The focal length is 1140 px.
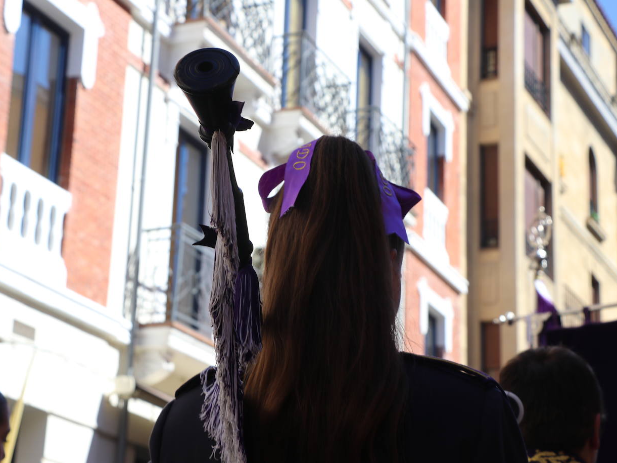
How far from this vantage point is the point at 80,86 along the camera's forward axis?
10.5 meters

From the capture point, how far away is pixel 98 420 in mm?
10494

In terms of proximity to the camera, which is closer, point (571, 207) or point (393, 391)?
point (393, 391)

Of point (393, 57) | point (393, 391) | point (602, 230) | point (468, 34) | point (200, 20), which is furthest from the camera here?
point (602, 230)

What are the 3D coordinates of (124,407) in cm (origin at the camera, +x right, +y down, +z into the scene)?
(-174, 166, 1080)

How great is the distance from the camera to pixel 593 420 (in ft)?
12.8

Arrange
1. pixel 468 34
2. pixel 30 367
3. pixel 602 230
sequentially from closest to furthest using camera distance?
pixel 30 367, pixel 468 34, pixel 602 230

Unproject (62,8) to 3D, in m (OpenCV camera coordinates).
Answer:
(-2.21, -2.00, 10.27)

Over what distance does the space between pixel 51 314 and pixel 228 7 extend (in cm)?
430

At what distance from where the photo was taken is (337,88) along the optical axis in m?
14.7

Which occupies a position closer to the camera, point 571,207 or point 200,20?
point 200,20

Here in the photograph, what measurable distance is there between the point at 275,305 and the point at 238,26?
10.8 metres

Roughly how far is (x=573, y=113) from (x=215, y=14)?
45.9 ft

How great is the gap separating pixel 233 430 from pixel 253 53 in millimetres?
11496

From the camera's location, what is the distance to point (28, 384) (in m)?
9.55

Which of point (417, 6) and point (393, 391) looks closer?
point (393, 391)

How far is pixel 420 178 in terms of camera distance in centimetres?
1753

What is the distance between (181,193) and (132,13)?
196 centimetres

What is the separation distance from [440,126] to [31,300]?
11.0m

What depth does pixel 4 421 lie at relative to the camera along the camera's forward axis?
373 centimetres

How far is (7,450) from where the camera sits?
782 centimetres

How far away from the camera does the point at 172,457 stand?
7.05 feet

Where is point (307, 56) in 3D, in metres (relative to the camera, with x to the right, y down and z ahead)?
(-0.01, -2.15, 14.07)
